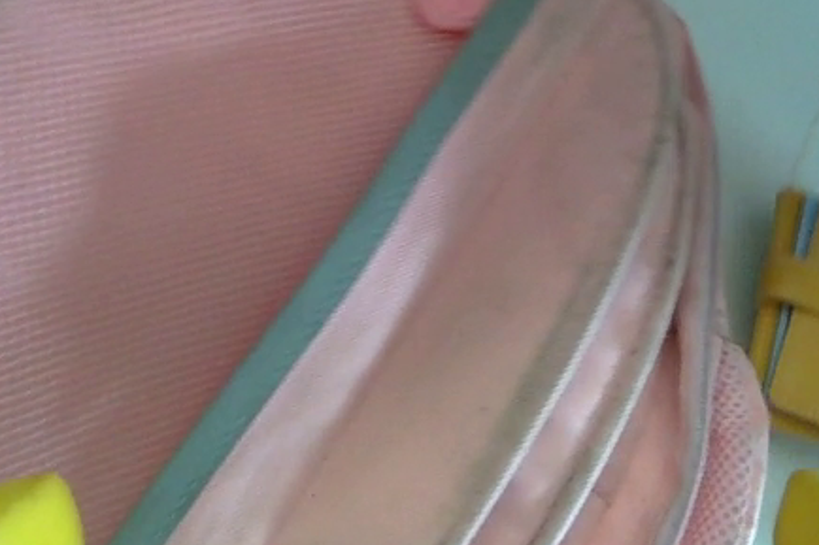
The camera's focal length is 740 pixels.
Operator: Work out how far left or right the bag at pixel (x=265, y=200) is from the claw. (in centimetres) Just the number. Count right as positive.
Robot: -3.4
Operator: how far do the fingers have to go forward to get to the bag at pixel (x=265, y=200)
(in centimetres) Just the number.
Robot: 7.7
